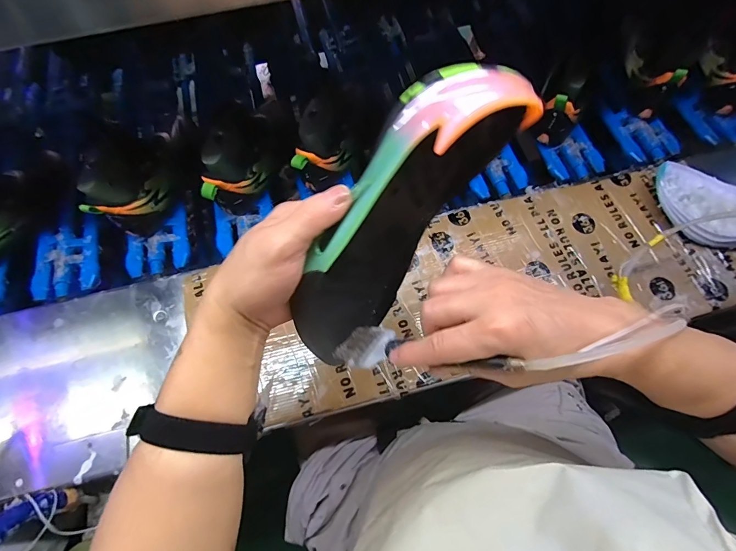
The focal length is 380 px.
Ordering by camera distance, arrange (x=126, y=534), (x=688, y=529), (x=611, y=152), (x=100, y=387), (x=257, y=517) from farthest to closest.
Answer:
(x=611, y=152)
(x=257, y=517)
(x=100, y=387)
(x=126, y=534)
(x=688, y=529)

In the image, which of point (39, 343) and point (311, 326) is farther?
point (39, 343)

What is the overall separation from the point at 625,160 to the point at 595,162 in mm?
79

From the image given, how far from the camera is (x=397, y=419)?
28.21 inches

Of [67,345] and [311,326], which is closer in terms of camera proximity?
[311,326]

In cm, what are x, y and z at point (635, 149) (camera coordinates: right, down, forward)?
(47.5, -22.5, 67.6)

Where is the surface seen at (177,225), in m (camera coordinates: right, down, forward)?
(-0.310, -0.082, 0.621)

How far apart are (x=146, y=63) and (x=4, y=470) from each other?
68.7 cm

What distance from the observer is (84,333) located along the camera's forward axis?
1.694 feet

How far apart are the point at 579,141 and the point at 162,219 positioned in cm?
71.9

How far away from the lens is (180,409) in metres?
0.255

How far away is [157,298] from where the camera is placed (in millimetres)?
531

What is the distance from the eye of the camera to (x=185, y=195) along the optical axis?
0.657 m

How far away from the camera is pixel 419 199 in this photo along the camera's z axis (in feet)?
0.931

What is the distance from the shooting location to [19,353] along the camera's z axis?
0.504 m

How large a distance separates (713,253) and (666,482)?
45.6 cm

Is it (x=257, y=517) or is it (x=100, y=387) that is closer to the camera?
(x=100, y=387)

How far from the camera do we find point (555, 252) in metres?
0.549

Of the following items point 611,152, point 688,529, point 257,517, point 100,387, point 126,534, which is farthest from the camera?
point 611,152

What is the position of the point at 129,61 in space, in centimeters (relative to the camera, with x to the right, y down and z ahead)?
(-44.8, -40.2, 71.7)

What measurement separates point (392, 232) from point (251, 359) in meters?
0.143

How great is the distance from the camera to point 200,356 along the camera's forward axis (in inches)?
10.42

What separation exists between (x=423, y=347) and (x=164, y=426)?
0.185 m
